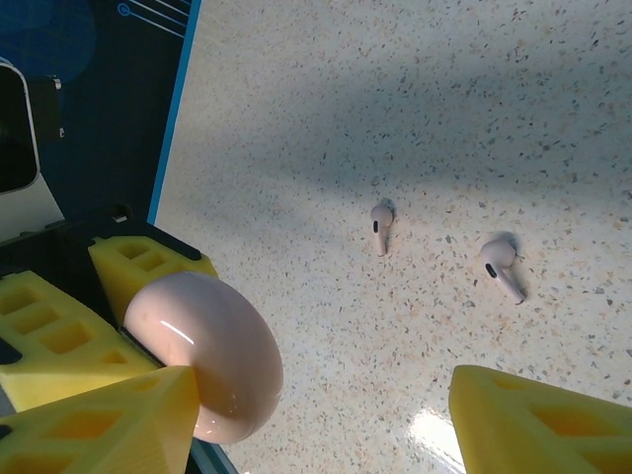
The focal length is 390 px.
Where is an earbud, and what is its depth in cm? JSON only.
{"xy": [497, 252], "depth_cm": 18.9}
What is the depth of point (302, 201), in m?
0.332
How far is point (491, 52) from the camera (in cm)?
21.7
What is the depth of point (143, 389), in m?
0.078
